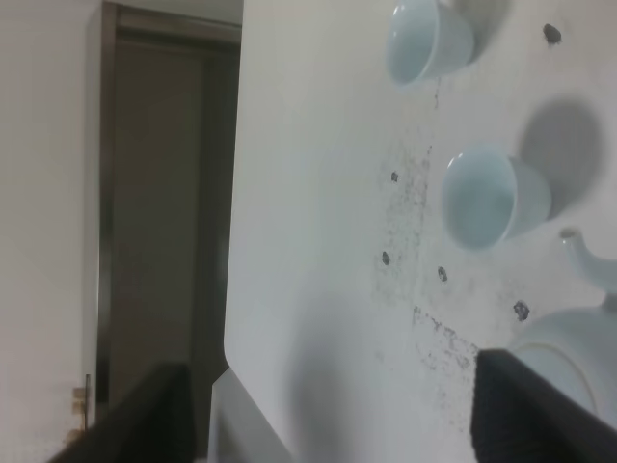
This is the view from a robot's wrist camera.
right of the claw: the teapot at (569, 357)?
Yep
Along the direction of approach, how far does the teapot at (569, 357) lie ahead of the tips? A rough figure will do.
About 71 mm
